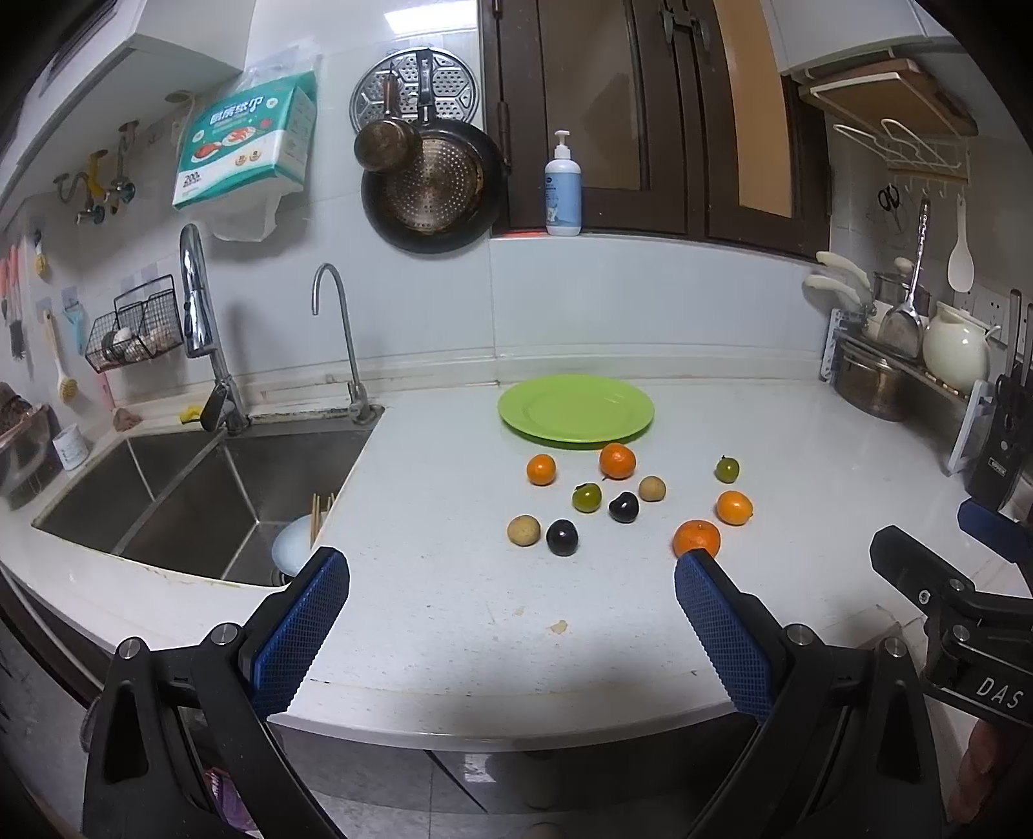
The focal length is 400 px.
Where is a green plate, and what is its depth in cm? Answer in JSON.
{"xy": [561, 409], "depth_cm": 56.8}
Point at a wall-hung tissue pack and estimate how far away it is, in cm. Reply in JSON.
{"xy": [245, 150], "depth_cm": 36.9}
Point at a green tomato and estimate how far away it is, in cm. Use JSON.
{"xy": [586, 499], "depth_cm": 36.8}
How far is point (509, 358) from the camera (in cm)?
66.5
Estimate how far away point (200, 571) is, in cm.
48.7
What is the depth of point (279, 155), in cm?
38.6
